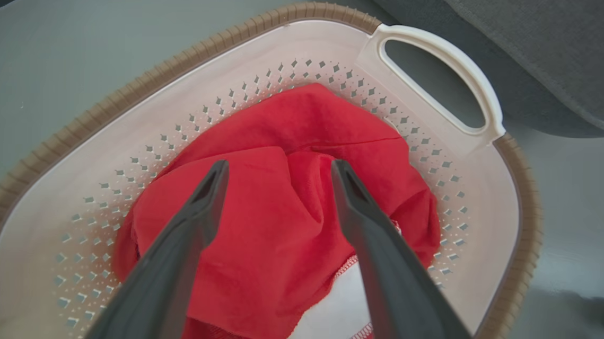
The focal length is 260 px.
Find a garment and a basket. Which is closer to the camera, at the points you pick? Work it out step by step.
Garment: pixel (274, 257), depth: about 16.6 cm
Basket: pixel (36, 285), depth: about 12.7 cm
Compare the depths: 12.7 < 16.6
Closer: basket
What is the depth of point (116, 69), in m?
0.295
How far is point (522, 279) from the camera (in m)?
0.133
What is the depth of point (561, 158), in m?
0.353
